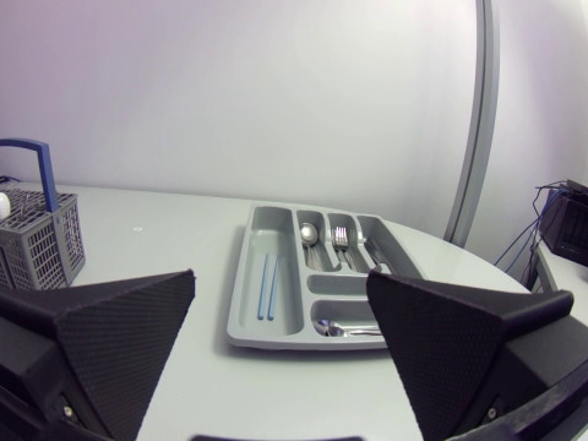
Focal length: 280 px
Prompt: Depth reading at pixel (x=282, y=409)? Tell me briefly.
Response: The z-distance from the camera to pixel (x=282, y=409) is 21.9 cm.

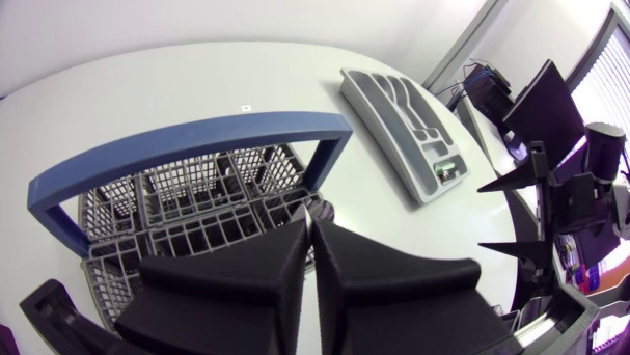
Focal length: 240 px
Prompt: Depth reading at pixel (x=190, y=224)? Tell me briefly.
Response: The z-distance from the camera to pixel (x=190, y=224) is 16.2 cm.

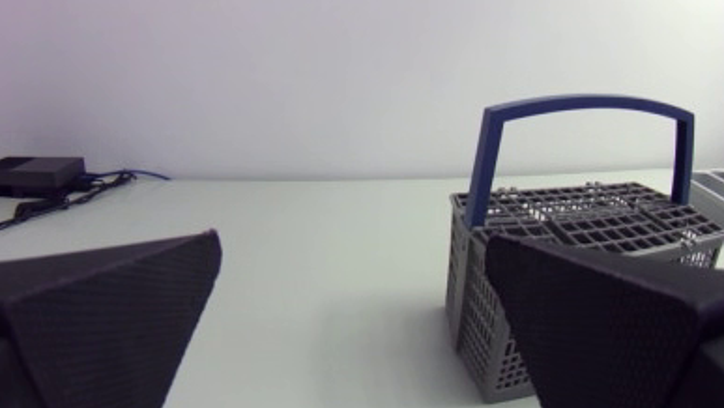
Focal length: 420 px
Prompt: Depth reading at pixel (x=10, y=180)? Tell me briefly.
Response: The z-distance from the camera to pixel (x=10, y=180) is 62.0 cm.

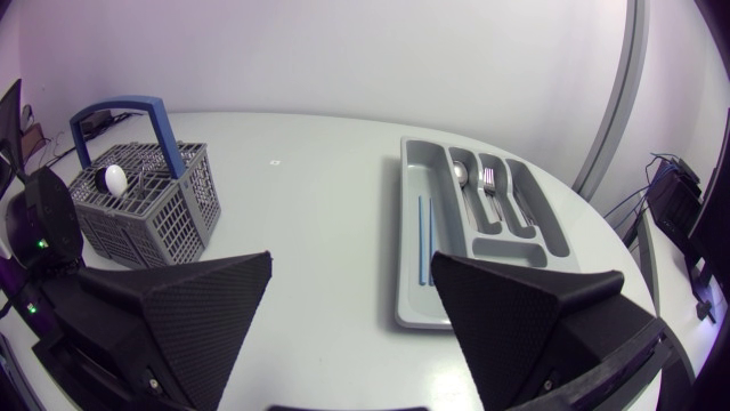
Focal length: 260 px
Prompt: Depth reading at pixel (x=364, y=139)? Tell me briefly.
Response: The z-distance from the camera to pixel (x=364, y=139) is 59.8 cm.

